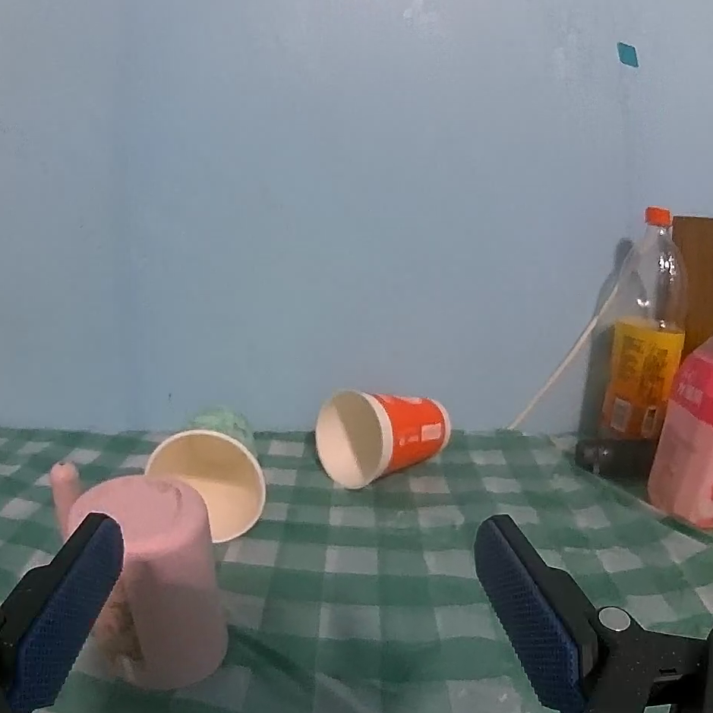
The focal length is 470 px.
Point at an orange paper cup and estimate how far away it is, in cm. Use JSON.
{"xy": [381, 437], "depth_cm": 36.0}
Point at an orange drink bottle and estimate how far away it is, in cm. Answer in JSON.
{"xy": [643, 350], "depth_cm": 37.3}
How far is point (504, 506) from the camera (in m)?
0.353
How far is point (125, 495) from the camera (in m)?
0.202
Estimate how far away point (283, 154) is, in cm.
41.0
